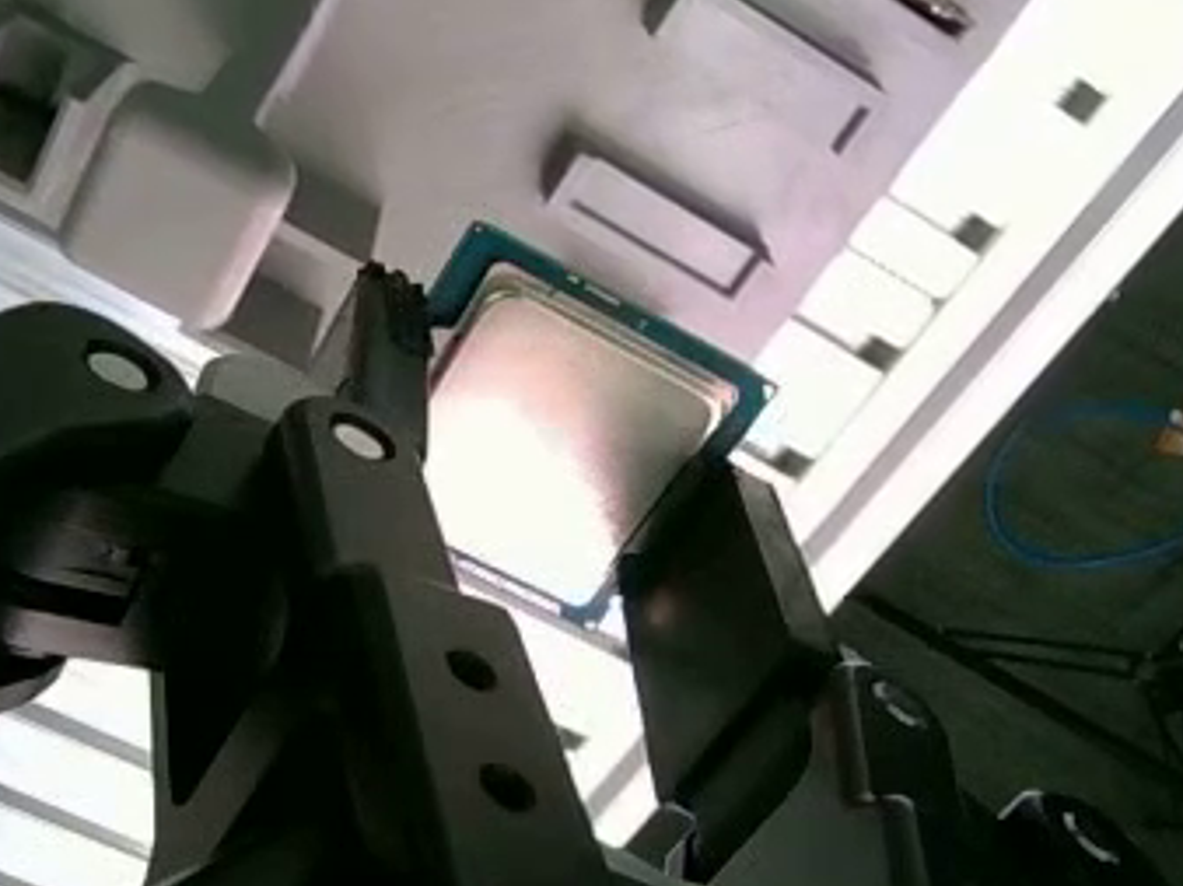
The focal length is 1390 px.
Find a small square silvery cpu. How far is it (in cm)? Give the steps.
Pixel: (572, 407)
Edges: (479, 563), (623, 303)
Size in the image = √((623 − 479)² + (563 − 303)²) = 297 px
True size ≈ 3.3 cm
Distance from the camera = focal length × true size / size in the image = 1390 × 3.3 / 297 = 15.4 cm
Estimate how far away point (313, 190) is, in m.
0.344
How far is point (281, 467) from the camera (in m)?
0.113
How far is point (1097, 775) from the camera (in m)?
1.552
